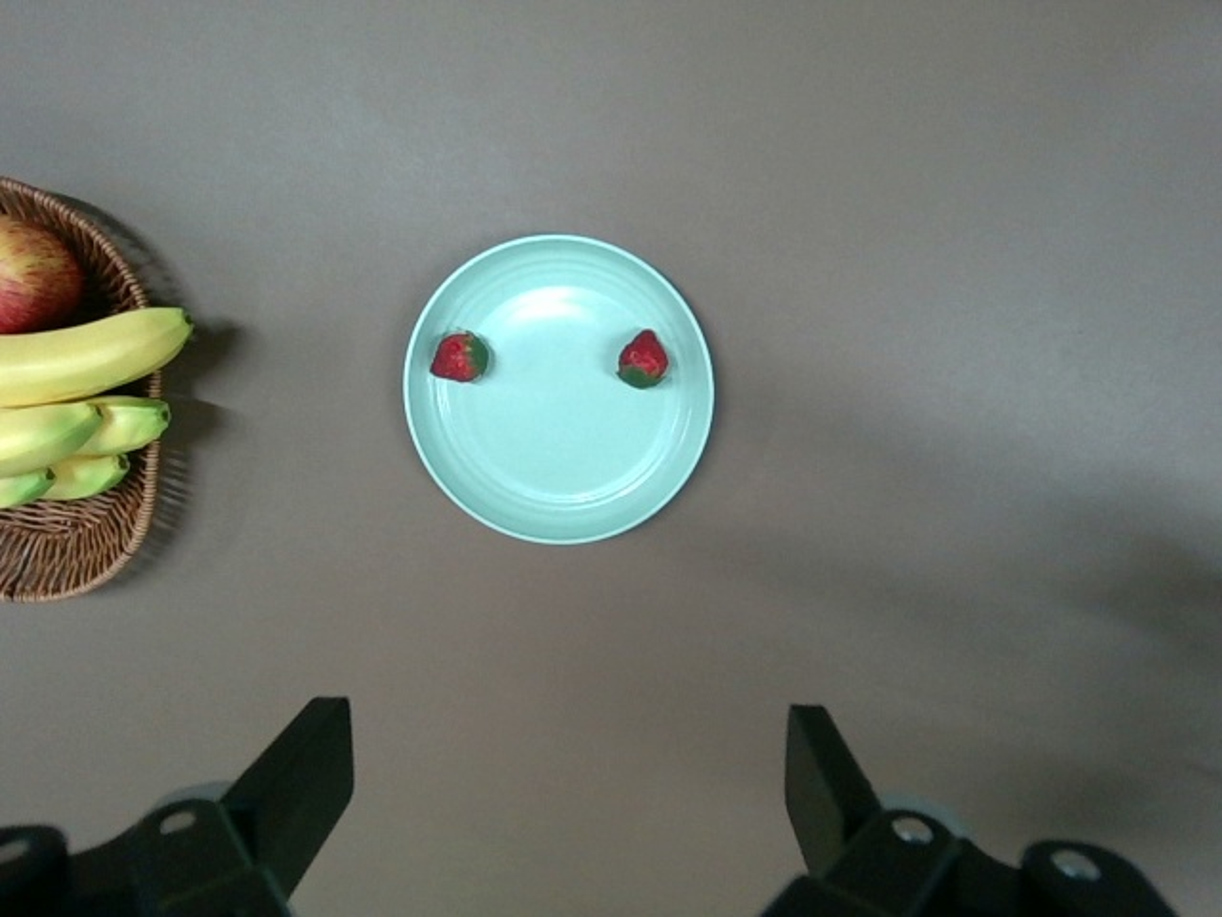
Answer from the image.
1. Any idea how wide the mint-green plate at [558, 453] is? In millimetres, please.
It's about 199 millimetres across.
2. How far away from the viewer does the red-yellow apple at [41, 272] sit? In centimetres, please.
Close to 43.6 centimetres.
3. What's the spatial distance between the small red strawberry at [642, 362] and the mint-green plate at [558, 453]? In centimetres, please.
About 9.0 centimetres, straight-line.
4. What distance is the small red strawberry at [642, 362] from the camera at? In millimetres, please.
Close to 460 millimetres.
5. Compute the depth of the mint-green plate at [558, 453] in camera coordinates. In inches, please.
About 19.8 inches from the camera.
